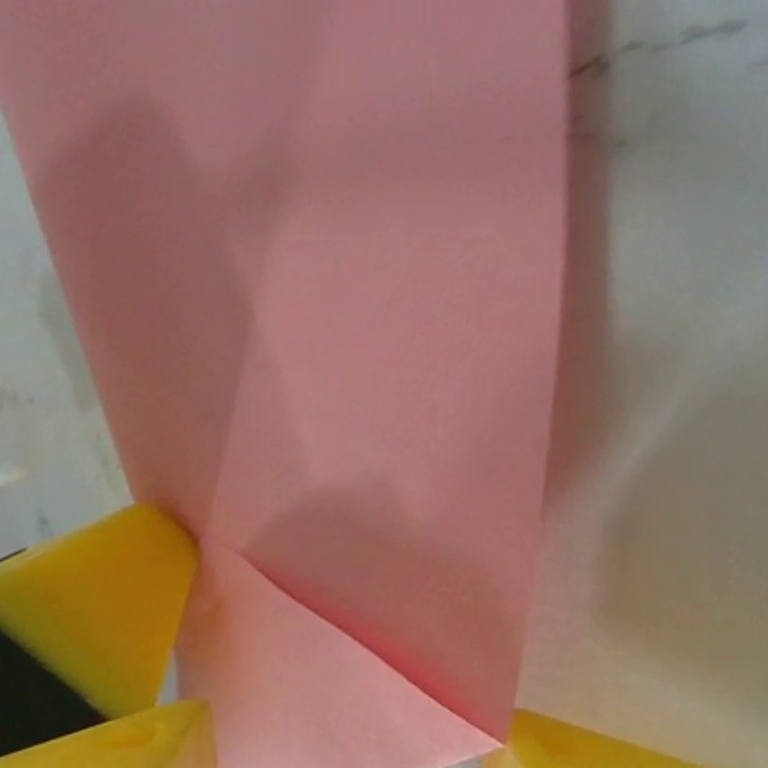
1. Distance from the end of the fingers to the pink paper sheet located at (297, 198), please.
The fingertips are 6.8 cm from the pink paper sheet located at (297, 198).
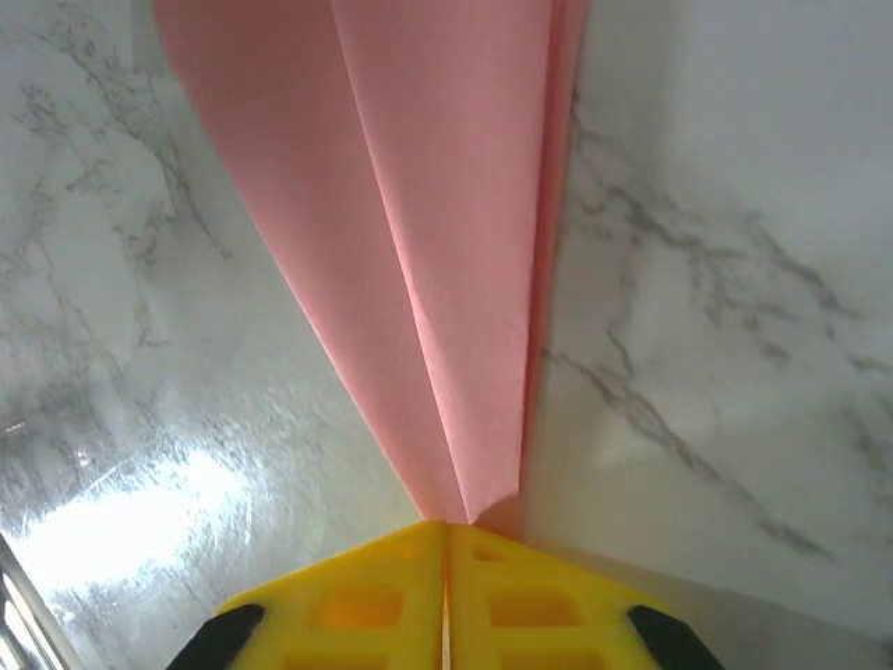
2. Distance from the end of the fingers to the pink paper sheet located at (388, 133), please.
The fingertips are 7.0 cm from the pink paper sheet located at (388, 133).
